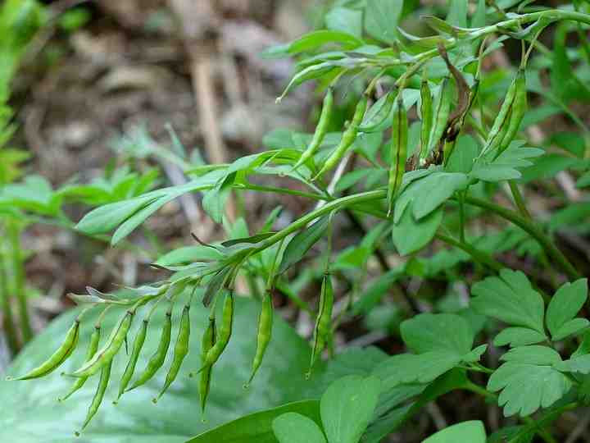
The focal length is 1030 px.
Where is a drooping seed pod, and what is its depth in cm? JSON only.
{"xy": [397, 152], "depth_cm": 20.1}
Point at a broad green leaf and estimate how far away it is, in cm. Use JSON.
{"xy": [415, 367], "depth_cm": 21.8}
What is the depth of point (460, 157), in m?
0.215
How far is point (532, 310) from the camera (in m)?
0.227
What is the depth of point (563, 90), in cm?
29.1
